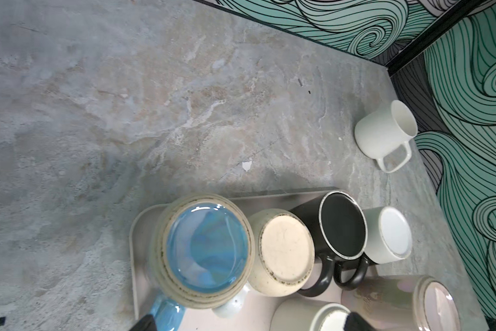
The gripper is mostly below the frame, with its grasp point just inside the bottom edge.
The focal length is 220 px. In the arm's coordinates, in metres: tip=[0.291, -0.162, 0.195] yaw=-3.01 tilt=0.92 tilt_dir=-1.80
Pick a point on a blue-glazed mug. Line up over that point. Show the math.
Blue-glazed mug: pixel (208, 246)
Going straight down, the gripper lands at: (203, 312)
Gap right in the image: about 0.001 m
Gap up in the image: about 0.042 m
Image right, in the arm's axes = (cos(yaw), sin(yaw)) = (cos(-3.01), sin(-3.01)) = (-0.991, -0.131)
Image up, in the arm's axes = (-sin(yaw), cos(yaw)) = (0.131, -0.991)
Move = gap right * image right + gap up * image up = 0.001 * (-0.991, -0.131) + 0.042 * (0.131, -0.991) = (0.005, -0.042) m
New position = tip + move = (0.291, -0.162) + (0.005, -0.042) = (0.296, -0.204) m
Distance to move = sqrt(0.005^2 + (-0.042)^2) = 0.042 m
Already lined up (within 0.02 m)? 0.042 >= 0.02, so no
